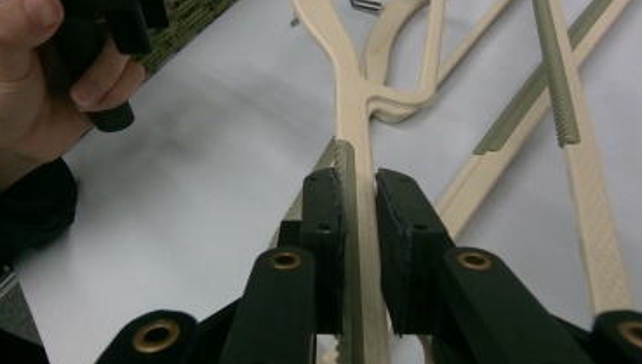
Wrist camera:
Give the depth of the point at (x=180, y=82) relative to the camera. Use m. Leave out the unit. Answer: 0.31
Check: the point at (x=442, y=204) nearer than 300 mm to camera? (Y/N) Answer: Y
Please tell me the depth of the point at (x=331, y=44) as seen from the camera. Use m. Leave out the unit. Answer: 0.13
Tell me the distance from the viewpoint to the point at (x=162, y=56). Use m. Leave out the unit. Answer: 0.32
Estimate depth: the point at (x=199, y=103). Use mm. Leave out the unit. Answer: 285
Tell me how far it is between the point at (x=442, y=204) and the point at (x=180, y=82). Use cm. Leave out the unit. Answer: 23
